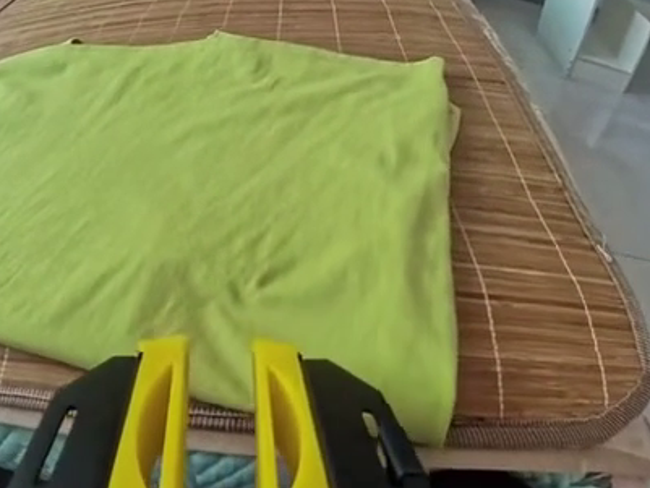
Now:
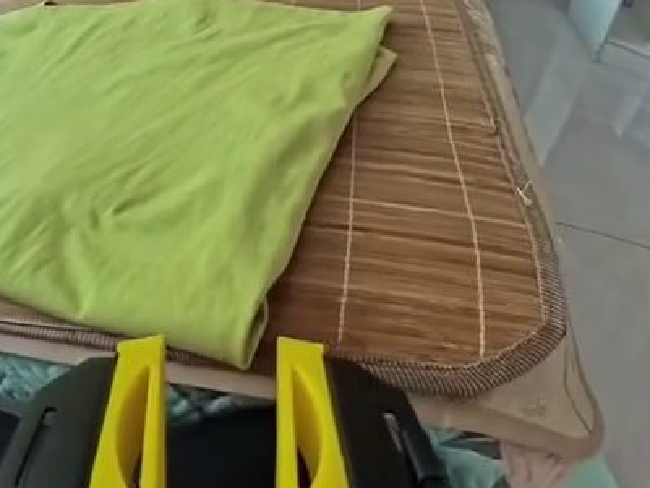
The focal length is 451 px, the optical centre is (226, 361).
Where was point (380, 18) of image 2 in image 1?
[438, 71]
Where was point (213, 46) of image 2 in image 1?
[280, 95]
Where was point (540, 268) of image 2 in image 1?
[633, 321]
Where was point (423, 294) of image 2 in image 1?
[558, 356]
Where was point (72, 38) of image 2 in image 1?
[113, 81]
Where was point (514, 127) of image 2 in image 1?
[571, 179]
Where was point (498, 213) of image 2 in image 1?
[590, 271]
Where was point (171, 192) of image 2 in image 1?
[313, 263]
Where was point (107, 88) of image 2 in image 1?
[180, 139]
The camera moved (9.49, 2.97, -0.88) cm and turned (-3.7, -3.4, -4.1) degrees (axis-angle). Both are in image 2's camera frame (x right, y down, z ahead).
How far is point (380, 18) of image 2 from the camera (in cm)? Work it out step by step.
Same point in image 1: (438, 71)
Lens distortion: too large to triangulate
Estimated depth ≈ 31.3 cm
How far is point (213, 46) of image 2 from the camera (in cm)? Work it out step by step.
Same point in image 1: (280, 95)
Lens distortion: too large to triangulate
Estimated depth ≈ 33.7 cm
